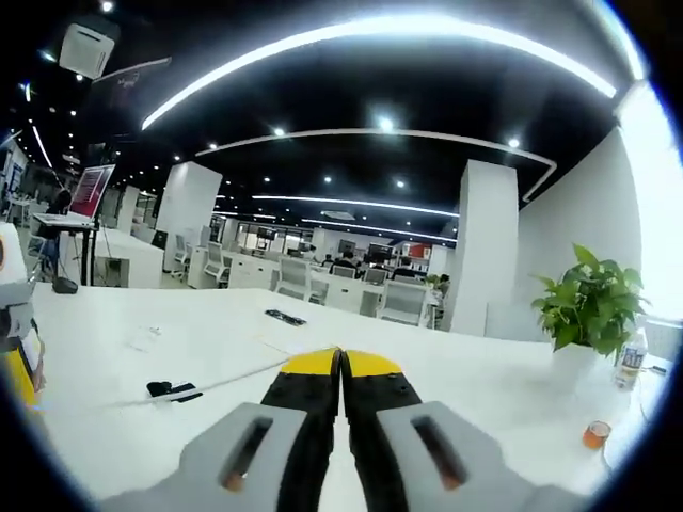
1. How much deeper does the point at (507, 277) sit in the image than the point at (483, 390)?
1.76 meters
